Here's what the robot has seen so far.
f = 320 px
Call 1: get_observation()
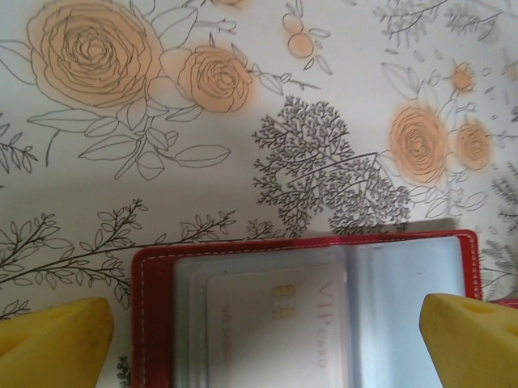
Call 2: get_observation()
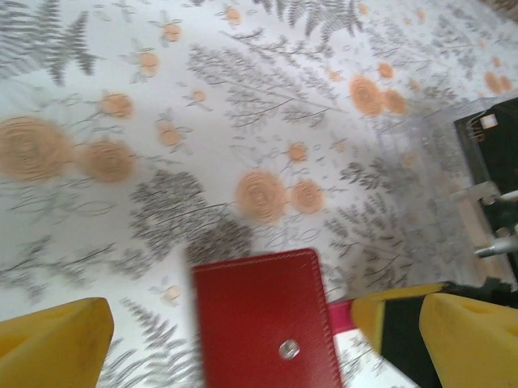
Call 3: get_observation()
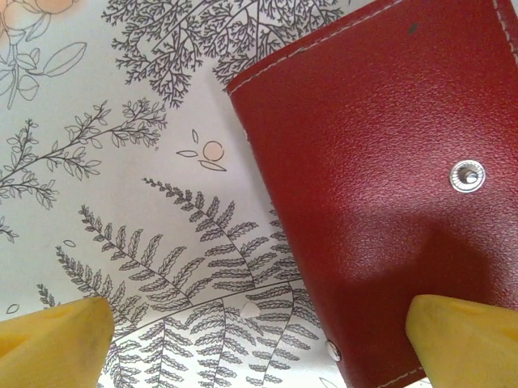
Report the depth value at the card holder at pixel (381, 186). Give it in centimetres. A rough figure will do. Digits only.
9

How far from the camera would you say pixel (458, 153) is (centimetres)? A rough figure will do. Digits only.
8

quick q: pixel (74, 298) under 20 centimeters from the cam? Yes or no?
yes

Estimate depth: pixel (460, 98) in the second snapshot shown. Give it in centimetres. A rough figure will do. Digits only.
41

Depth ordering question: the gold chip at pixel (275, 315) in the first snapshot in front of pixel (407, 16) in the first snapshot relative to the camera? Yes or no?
yes

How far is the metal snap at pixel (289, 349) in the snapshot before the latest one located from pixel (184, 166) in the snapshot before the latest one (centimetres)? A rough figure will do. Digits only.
13

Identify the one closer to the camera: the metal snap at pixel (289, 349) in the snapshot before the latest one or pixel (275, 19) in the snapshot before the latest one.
metal snap at pixel (289, 349) in the snapshot before the latest one

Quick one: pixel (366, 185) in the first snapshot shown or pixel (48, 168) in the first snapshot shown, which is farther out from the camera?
pixel (366, 185) in the first snapshot shown

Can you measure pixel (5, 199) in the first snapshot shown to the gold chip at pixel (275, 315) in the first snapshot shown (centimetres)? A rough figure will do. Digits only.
9

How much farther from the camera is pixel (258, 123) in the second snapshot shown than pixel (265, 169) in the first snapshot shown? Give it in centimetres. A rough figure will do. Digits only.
13

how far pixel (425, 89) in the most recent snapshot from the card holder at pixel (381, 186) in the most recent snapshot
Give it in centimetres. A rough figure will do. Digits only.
3

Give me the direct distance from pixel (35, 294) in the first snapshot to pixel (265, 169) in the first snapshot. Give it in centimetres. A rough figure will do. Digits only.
9

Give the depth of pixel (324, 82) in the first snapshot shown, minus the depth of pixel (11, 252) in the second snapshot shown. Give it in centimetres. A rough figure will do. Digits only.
-2

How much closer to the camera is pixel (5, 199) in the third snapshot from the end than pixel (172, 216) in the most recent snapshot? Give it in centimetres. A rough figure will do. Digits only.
2

